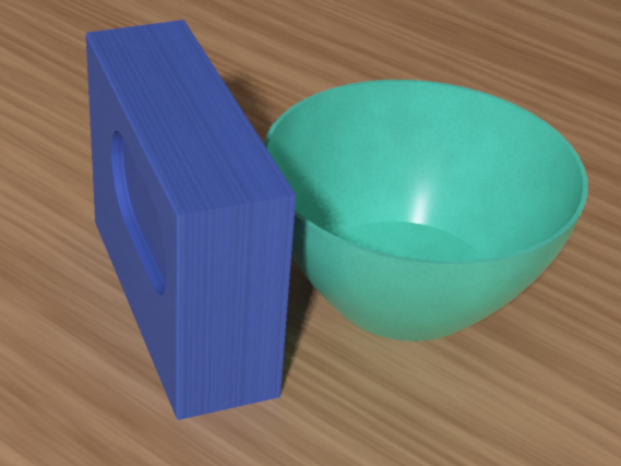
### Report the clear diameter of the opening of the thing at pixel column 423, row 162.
10.7 cm

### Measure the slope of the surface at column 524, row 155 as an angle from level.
73 deg

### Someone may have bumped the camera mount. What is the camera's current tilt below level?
37 deg

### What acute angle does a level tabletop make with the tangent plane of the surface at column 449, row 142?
69 deg

